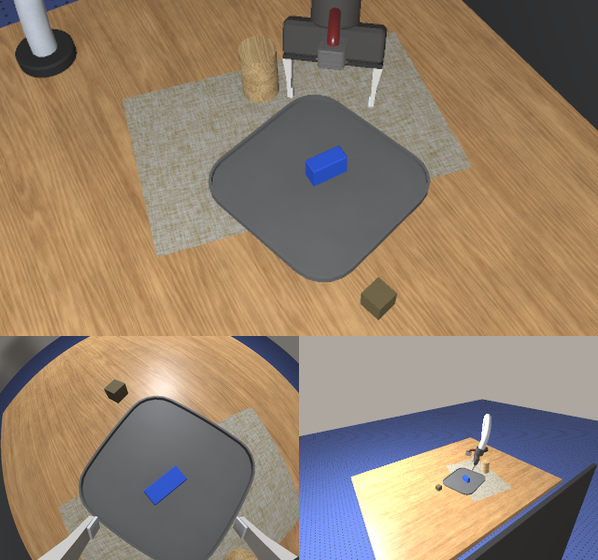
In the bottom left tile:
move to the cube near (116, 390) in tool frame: Left by 8.2 centimetres, up by 14.4 centimetres, forward by 15.8 centimetres
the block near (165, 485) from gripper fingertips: 8.3 centimetres
